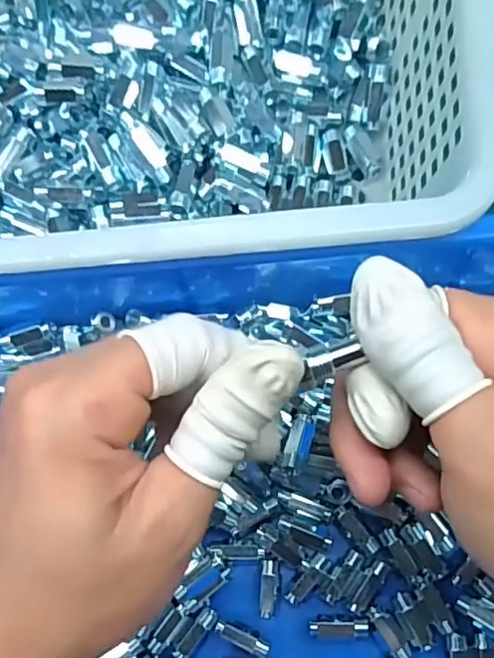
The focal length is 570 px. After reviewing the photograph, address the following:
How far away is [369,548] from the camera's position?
0.253 meters

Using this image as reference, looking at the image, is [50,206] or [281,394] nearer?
[281,394]

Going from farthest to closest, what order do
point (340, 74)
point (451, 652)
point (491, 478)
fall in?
point (340, 74) → point (451, 652) → point (491, 478)

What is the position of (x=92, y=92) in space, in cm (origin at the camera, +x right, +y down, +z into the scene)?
(-7.5, -10.7, 30.7)

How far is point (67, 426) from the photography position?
0.450 ft

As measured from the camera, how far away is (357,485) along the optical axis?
0.547 feet

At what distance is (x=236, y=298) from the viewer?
0.283m

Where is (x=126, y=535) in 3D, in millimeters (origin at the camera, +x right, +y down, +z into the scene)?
(-31, 53, 137)

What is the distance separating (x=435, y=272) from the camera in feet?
0.900

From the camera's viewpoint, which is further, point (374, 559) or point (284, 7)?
point (284, 7)

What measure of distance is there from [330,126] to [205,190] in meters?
0.074

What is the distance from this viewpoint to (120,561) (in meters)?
0.135

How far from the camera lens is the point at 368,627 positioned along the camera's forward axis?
0.793 ft

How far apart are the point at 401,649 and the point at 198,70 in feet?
0.991

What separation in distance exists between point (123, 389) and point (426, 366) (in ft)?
0.252

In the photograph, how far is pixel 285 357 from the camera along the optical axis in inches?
5.74

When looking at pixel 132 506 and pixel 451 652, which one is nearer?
pixel 132 506

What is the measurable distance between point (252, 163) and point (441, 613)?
0.233 meters

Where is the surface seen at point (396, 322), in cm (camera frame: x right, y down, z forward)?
(3.8, 0.0, 15.0)

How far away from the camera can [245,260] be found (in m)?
0.274

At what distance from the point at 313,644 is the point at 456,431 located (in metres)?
0.170

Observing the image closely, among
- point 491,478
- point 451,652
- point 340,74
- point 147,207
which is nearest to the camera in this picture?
point 491,478

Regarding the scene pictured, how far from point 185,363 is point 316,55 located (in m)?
0.230
